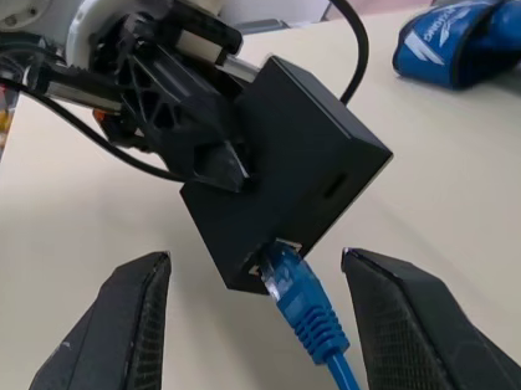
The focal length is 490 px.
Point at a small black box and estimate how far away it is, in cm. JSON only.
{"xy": [315, 159], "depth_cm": 12.1}
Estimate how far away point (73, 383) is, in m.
0.063
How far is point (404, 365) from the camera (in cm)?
7.3
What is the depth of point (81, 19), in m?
0.187
